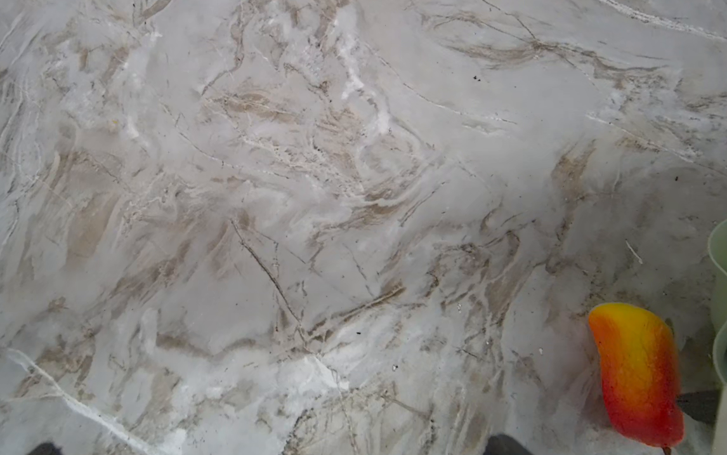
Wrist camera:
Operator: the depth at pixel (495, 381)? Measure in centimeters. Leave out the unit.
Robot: 31.8
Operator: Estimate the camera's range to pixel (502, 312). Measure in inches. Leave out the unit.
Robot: 13.3
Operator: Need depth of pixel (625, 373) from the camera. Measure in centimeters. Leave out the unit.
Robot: 30.4
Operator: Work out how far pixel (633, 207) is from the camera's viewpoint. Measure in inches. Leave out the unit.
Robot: 15.4
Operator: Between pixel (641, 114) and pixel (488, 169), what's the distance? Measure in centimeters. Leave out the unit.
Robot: 15.1
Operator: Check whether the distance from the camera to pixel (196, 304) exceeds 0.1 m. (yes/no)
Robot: Yes.
